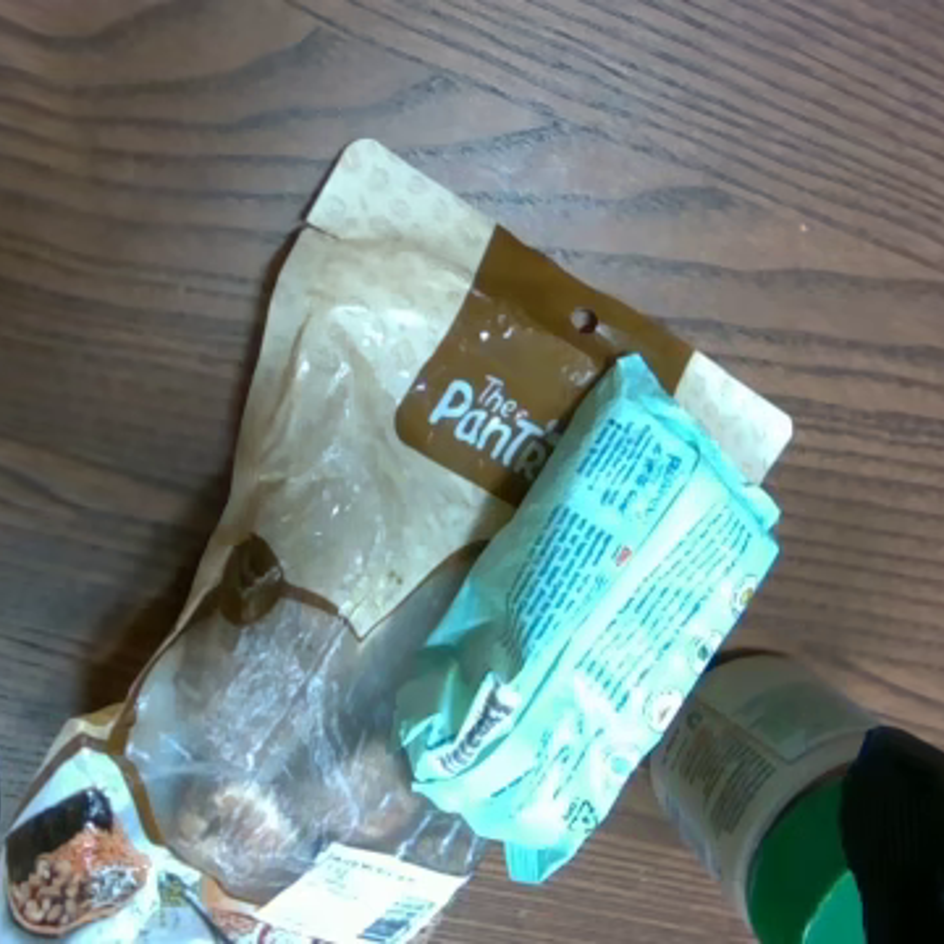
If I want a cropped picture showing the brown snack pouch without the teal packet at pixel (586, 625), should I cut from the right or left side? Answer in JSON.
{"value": "right"}
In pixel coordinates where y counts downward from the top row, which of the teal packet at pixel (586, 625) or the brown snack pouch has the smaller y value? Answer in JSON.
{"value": "the teal packet"}
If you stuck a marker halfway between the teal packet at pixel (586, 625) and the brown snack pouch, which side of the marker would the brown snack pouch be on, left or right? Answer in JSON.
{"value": "left"}
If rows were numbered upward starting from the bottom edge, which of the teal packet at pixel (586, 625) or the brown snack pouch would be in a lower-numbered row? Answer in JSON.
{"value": "the brown snack pouch"}
